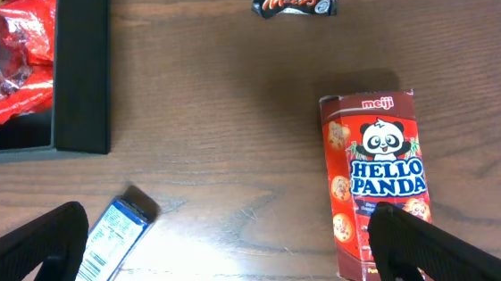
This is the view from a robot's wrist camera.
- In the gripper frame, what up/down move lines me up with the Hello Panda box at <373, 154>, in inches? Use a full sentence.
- For the arm to point straight at the Hello Panda box at <373, 154>, its up/down shift in the tool frame is 1.8 inches down.
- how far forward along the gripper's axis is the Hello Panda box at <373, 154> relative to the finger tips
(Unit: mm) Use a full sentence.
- The forward distance from the fingertips along the gripper's axis to the Hello Panda box at <373, 154> is 119 millimeters.
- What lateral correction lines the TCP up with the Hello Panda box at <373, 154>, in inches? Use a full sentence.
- To be in line with the Hello Panda box at <373, 154>, the fingertips should slide 4.4 inches to the right.
